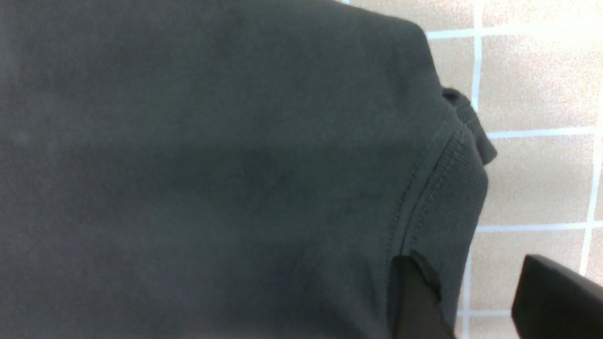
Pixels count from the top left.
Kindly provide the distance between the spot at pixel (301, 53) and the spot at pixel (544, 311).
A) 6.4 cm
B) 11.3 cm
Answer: B
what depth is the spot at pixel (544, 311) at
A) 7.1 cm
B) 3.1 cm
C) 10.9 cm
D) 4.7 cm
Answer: C
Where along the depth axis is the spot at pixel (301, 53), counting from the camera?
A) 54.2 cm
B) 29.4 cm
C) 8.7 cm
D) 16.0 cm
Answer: D
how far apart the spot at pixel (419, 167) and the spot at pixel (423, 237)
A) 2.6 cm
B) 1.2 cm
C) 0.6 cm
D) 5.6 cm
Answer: A
